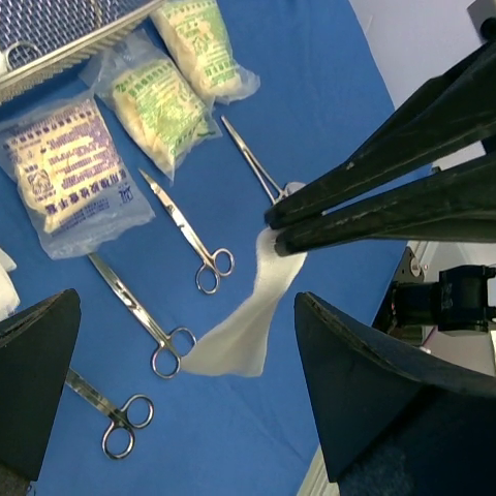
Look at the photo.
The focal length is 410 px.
(1) State the distance between the gripper fingertips and the packet at [83, 198]. (in centimetres) Round it. Answer in a sentence.
Solution: It measures 18 centimeters.
